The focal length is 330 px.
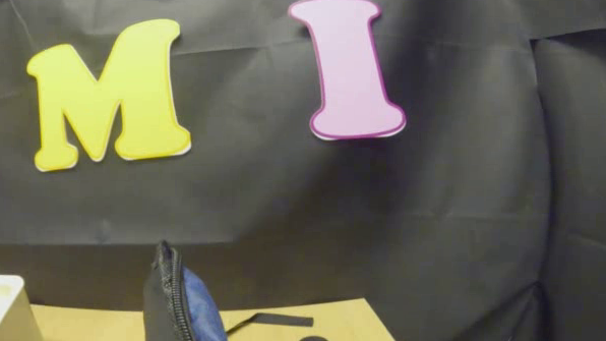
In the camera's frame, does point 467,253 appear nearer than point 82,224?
No

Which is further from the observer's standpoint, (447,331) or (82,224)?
(447,331)

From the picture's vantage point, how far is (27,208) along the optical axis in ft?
1.640

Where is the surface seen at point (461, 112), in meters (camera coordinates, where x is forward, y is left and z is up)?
(0.575, -0.317, 0.136)

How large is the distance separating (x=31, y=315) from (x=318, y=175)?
1.815 ft

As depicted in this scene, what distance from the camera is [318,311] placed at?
1.975 ft

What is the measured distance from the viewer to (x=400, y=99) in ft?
1.830

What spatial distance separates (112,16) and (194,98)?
0.991 feet

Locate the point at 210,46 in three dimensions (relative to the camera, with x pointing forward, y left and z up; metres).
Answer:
(0.563, 0.160, 0.276)

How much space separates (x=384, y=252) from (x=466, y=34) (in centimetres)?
54.4

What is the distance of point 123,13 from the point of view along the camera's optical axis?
0.538m

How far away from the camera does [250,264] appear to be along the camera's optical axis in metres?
0.581

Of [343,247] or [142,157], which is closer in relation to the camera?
[142,157]

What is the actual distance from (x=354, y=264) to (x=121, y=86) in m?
0.613

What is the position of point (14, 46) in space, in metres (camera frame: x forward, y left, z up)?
(0.491, 0.650, 0.390)

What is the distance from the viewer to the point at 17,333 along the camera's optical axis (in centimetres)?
25.5

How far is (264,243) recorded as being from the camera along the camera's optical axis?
579 millimetres

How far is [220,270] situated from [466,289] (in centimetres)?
51.7

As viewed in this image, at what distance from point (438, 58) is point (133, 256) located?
74.3cm

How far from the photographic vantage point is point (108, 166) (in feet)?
1.780

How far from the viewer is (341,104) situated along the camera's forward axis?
1.801 feet
